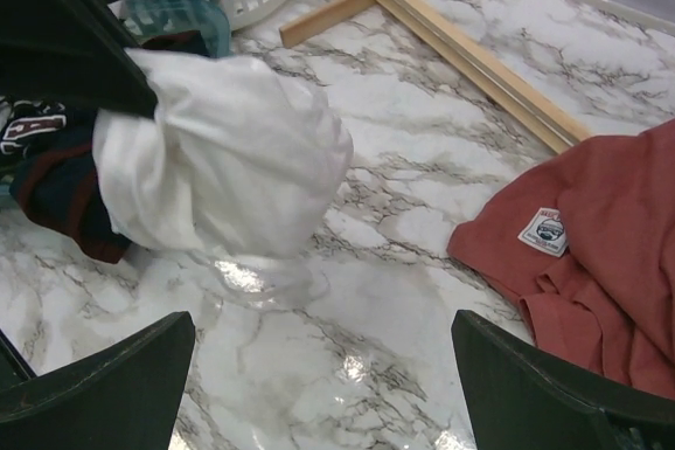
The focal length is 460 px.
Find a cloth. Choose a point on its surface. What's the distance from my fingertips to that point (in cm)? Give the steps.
Where the fingertips would meet: pixel (320, 322), depth: about 14.9 cm
Cloth: pixel (236, 171), depth: about 23.1 cm
Ahead = object depth - fingertip depth = 23.1 - 14.9 = 8.2 cm
Right of the fingertips: about -4.6 cm
Down from the fingertips: about -6.5 cm
Distance = sqrt(ahead^2 + right^2 + down^2) = sqrt(8.2^2 + (-4.6)^2 + (-6.5)^2) = 11.4 cm
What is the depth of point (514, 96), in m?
0.454
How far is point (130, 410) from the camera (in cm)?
10.6
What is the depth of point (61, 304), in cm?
44.0
